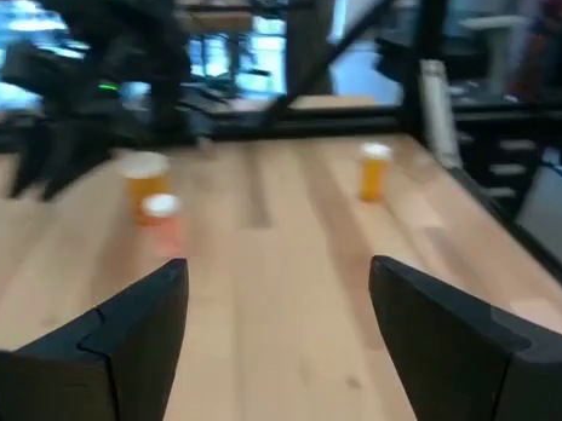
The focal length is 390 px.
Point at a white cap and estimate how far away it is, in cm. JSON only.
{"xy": [161, 203], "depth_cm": 33.6}
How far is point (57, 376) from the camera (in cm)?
4.7
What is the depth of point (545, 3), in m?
2.12
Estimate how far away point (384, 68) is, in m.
2.17
